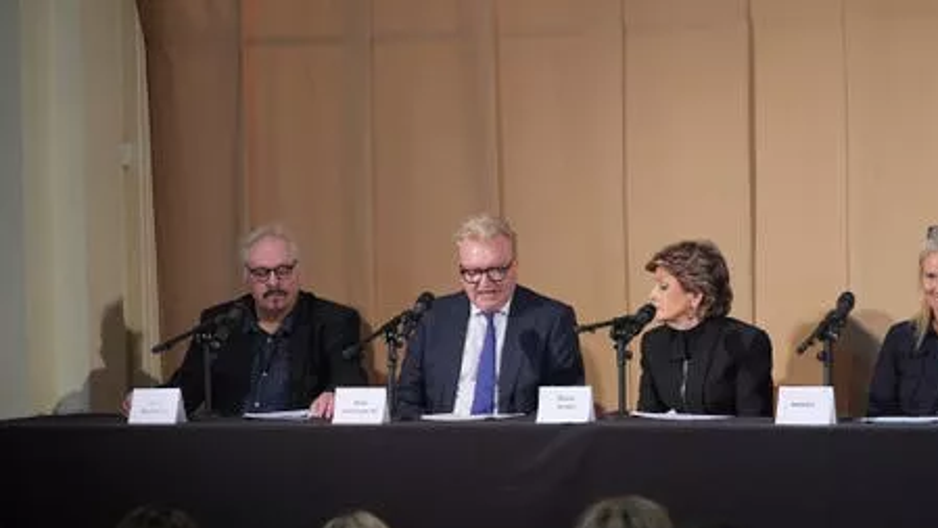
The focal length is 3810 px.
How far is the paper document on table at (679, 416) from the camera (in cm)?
920.1
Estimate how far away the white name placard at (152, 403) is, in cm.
937.4
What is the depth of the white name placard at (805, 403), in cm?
878.7
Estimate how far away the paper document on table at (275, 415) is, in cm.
966.8
